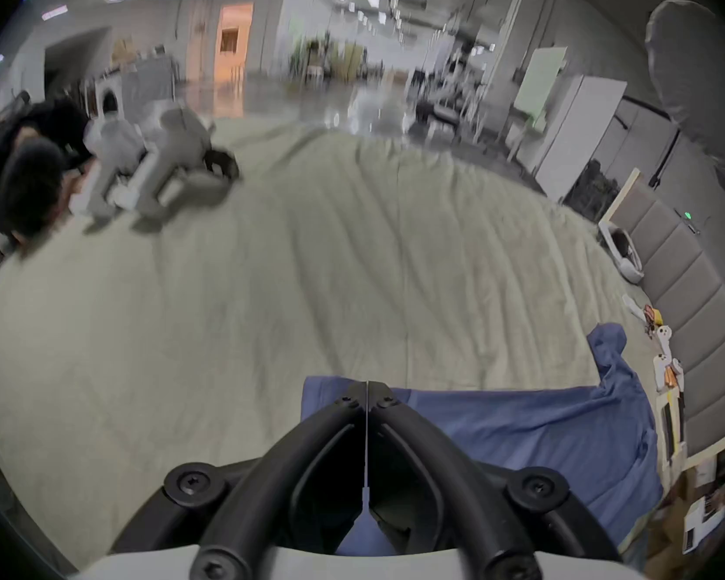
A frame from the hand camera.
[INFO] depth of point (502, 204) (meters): 0.578
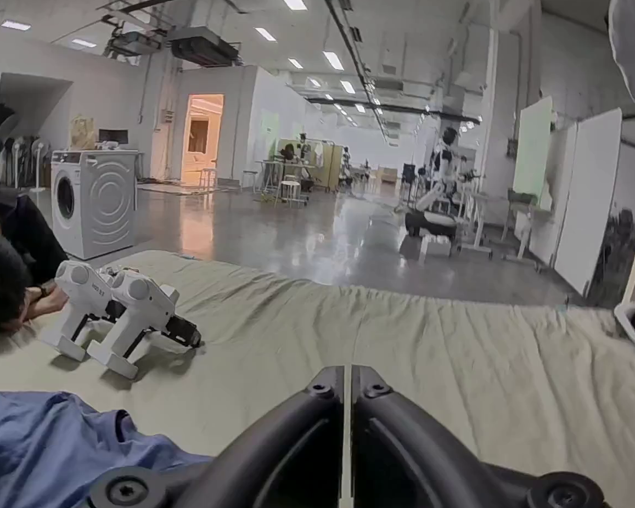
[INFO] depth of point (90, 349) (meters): 0.444
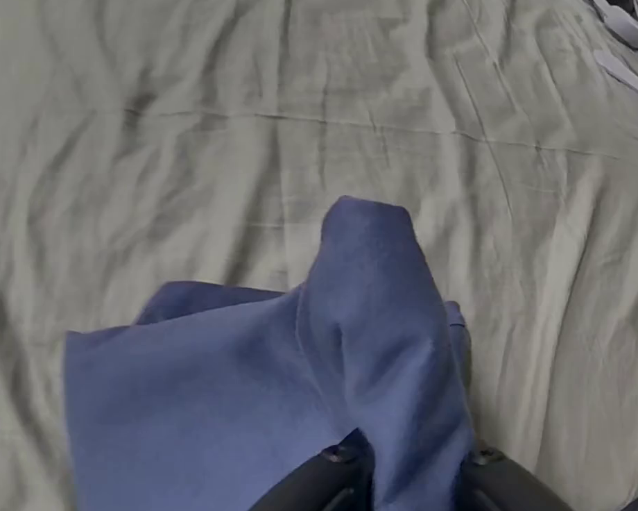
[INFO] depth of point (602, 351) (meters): 0.280
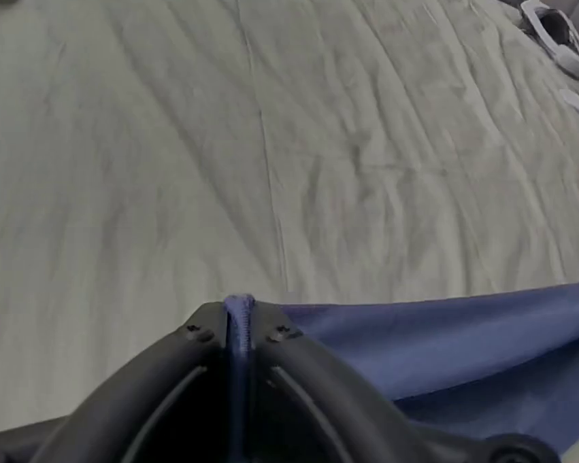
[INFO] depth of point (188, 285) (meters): 0.242
